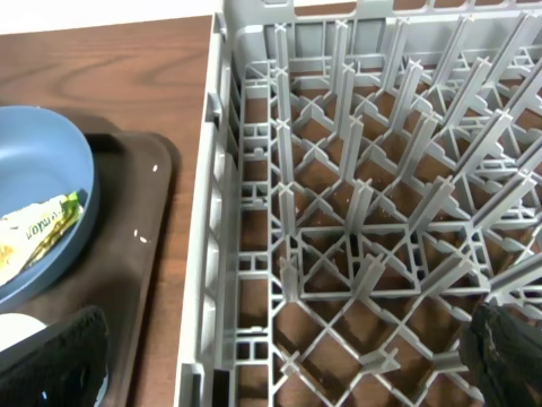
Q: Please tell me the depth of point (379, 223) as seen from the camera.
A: approximately 31.1cm
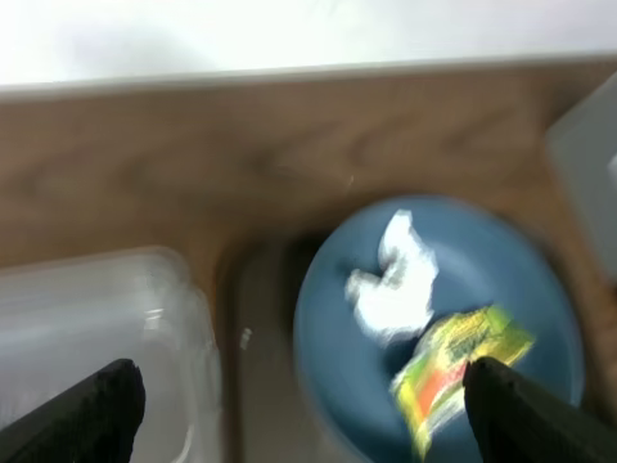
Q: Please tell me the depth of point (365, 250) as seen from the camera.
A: approximately 33.8cm
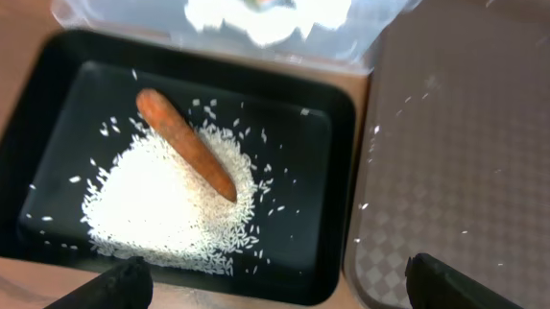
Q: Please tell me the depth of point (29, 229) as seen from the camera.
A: approximately 25.0cm
